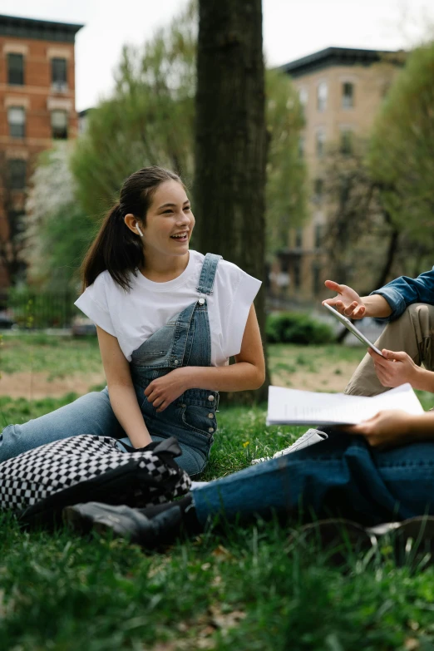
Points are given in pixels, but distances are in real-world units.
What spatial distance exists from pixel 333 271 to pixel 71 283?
9.60 m

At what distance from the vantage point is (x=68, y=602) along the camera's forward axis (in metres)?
1.84

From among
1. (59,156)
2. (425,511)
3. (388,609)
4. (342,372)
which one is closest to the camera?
(388,609)

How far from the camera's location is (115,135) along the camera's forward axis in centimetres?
2273

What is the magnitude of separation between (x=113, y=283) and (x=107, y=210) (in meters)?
0.43

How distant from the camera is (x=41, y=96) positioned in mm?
45219

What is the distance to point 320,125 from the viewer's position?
51.0 metres

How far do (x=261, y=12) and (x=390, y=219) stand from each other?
17.6 metres

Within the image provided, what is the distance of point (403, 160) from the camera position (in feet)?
67.9

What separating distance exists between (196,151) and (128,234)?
13.6ft

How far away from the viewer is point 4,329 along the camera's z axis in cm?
3447

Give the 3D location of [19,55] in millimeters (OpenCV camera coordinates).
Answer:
(-11785, -16127, 45031)

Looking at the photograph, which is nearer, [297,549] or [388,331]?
[297,549]

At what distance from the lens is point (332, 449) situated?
96.0 inches

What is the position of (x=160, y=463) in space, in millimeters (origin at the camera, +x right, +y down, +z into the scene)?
(-198, 487, 2662)

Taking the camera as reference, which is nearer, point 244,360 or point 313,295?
point 244,360

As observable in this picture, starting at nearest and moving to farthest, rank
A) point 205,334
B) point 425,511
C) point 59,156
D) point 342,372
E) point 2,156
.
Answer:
point 425,511, point 205,334, point 342,372, point 59,156, point 2,156

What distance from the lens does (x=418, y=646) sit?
1.80 meters

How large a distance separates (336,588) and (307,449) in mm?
577

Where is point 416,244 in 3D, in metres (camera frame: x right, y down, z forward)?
(6.76, -2.73, 25.52)

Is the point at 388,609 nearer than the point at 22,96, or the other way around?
the point at 388,609

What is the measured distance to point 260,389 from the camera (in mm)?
7840

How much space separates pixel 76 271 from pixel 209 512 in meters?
1.76
